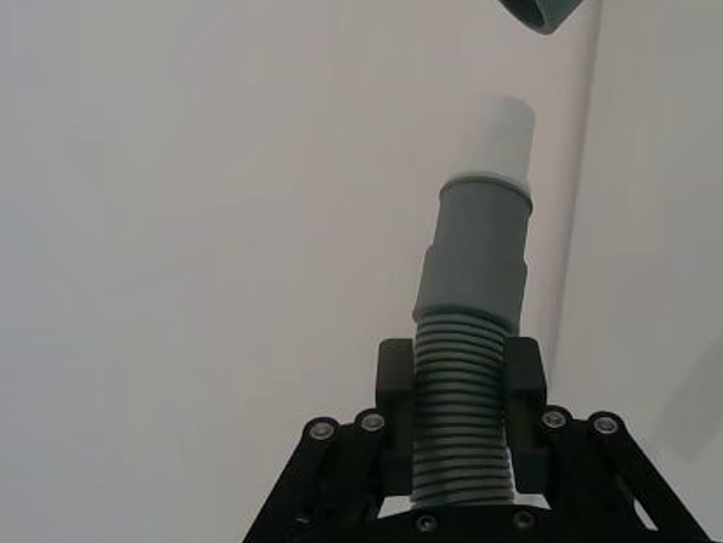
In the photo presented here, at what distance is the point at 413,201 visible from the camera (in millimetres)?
397

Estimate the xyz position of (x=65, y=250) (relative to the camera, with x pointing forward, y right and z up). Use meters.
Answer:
(0.387, -0.156, 0.011)

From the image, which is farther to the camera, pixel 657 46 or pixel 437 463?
pixel 657 46

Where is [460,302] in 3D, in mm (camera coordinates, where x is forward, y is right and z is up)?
(146, 21, -7)

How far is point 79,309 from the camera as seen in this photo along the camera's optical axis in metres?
0.375

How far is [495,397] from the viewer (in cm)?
14.2

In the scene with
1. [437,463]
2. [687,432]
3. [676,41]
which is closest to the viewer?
[437,463]

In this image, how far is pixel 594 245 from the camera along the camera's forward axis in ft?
1.143

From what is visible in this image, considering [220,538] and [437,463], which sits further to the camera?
[220,538]

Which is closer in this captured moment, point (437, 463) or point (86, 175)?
point (437, 463)

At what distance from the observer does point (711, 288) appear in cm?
27.5

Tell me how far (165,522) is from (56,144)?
0.708ft

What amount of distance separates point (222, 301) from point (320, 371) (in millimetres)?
63

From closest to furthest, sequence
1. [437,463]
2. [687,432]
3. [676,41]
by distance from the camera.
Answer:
[437,463]
[687,432]
[676,41]

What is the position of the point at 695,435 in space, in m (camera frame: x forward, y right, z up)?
(0.255, 0.130, -0.064)

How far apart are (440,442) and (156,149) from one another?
1.006 feet

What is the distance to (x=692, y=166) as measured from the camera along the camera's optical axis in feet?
1.023

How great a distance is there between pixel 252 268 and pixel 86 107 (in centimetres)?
13.7

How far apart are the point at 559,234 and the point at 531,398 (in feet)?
0.835

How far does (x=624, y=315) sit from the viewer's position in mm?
311

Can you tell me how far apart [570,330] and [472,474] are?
8.52 inches

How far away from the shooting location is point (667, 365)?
0.914 ft

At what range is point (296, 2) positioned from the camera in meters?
0.419
